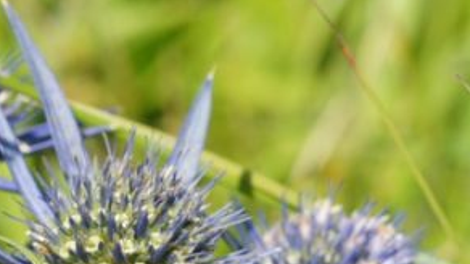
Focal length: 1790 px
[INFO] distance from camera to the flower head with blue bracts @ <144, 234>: 16.1 cm
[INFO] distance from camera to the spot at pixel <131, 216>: 16.1 cm
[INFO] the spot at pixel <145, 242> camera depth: 16.1 cm
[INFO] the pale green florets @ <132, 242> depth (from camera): 16.0 cm
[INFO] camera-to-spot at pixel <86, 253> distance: 16.0 cm
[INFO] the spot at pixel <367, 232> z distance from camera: 19.3 cm
